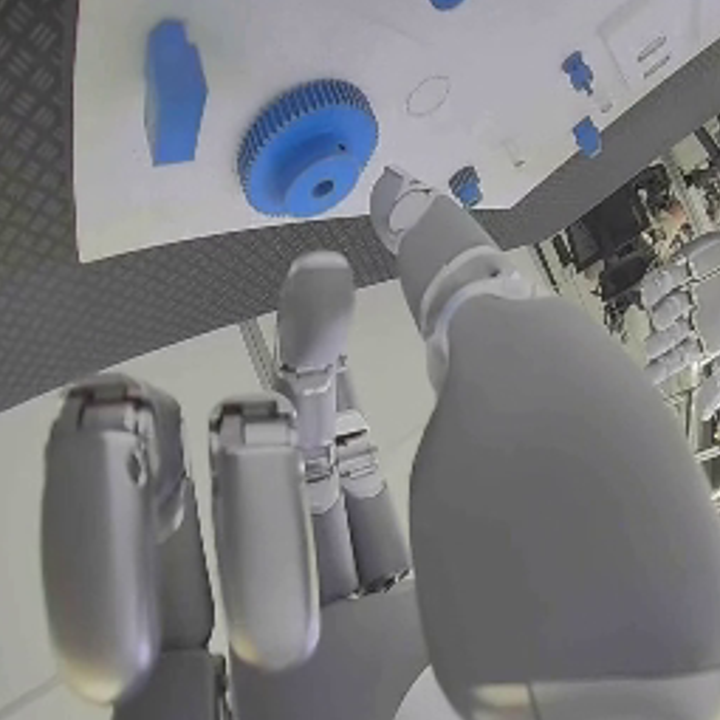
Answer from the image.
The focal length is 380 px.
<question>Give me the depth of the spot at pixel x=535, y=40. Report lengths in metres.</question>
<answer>Somewhere near 0.159 metres.</answer>
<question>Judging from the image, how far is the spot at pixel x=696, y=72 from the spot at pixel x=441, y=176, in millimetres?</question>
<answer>Around 317 millimetres, point to point.</answer>
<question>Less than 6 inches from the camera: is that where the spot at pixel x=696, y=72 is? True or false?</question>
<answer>False</answer>
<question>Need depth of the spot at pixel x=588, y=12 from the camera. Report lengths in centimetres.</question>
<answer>I'd say 14.7 centimetres.</answer>
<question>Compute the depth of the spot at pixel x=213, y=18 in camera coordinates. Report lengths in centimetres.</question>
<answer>9.3 centimetres or so.</answer>
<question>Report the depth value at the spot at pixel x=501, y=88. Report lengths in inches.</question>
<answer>7.5 inches or so.</answer>
